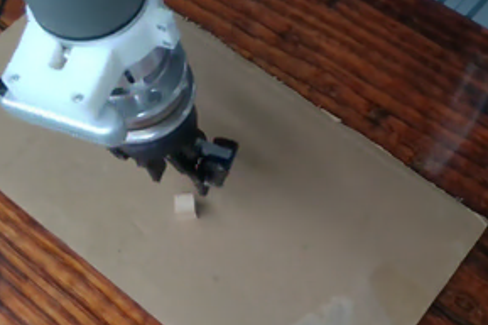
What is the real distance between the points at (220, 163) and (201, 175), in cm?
5.6
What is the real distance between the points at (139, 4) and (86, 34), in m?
0.038
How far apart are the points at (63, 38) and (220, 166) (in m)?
0.210
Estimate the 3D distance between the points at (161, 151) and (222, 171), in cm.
6.2
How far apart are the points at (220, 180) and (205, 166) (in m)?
0.034
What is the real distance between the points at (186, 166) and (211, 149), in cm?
3.8
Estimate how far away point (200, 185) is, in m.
0.728
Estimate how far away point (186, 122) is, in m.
0.629
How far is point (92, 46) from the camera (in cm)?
49.0
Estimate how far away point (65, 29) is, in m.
0.474
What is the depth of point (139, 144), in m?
0.614
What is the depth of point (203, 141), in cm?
66.6
